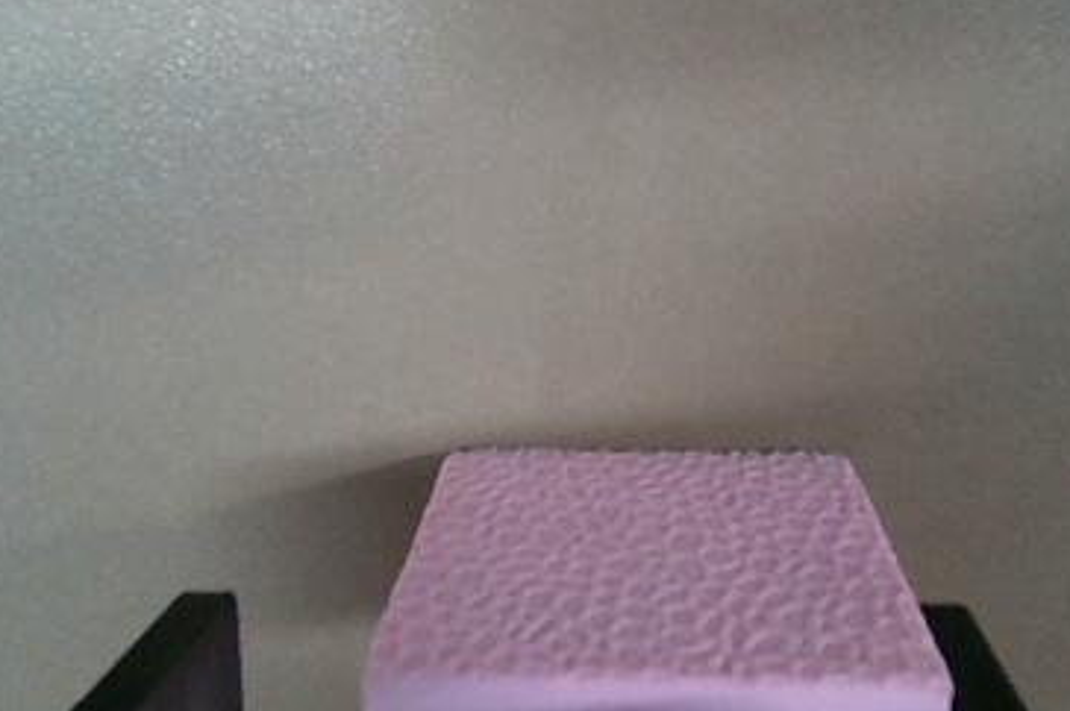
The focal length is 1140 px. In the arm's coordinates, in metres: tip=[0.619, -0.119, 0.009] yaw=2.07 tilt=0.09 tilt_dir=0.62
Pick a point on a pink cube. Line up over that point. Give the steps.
Pink cube: at (654, 677)
Where the gripper would land: (575, 663)
Error right in the image ~ 0.011 m
Error up in the image ~ 0.026 m
Image right, in the arm's axes = (cos(yaw), sin(yaw)) = (cos(2.07), sin(2.07)) = (-0.479, 0.878)
Image up, in the arm's axes = (-sin(yaw), cos(yaw)) = (-0.878, -0.479)
Move = error right * image right + error up * image up = 0.011 * (-0.479, 0.878) + 0.026 * (-0.878, -0.479) = (-0.028, -0.003) m
Target = tip + move = (0.619, -0.119) + (-0.028, -0.003) = (0.591, -0.122) m
Distance to move = sqrt((-0.028)**2 + (-0.003)**2) = 0.028 m
Lined up before the move (within 0.02 m)? 0.028 >= 0.02, so no
